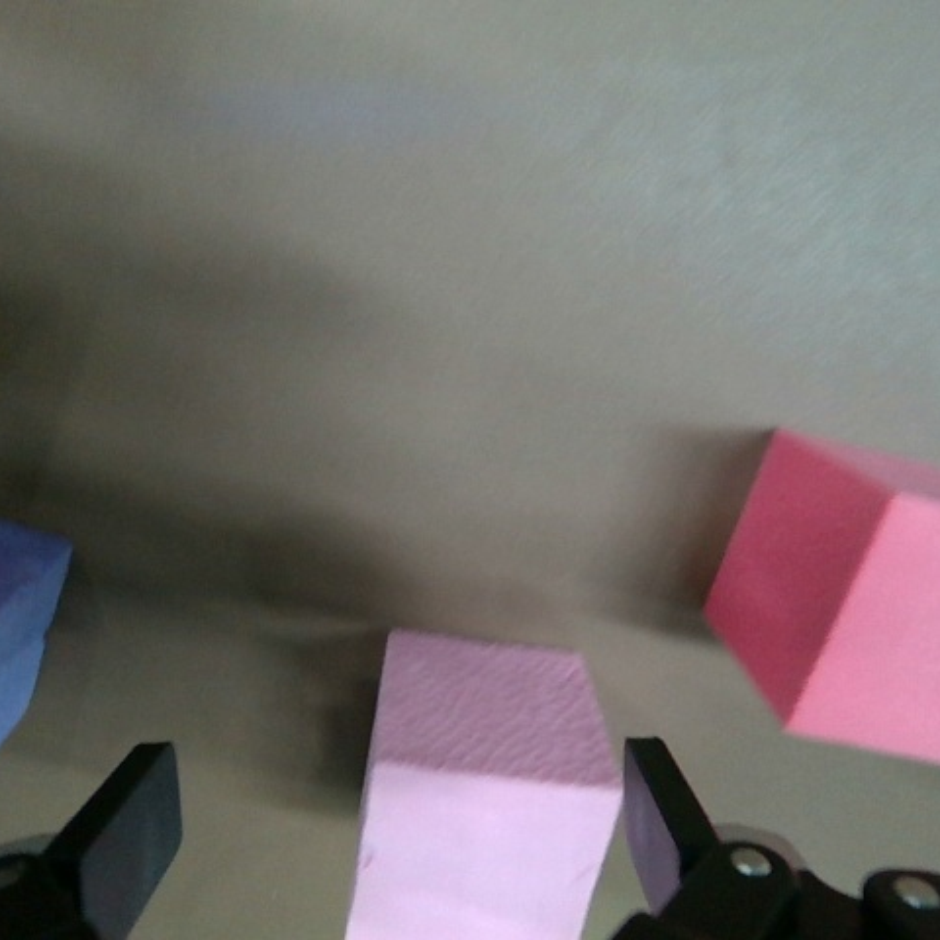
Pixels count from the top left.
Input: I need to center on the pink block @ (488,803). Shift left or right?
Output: Right.
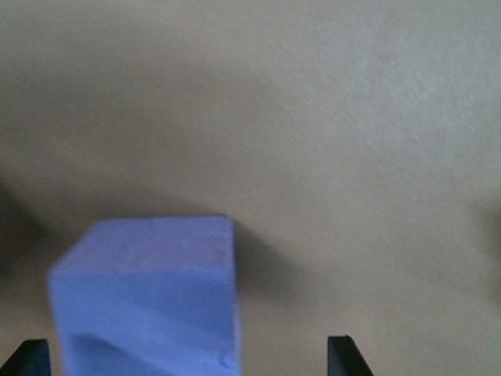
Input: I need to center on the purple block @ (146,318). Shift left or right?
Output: Left.
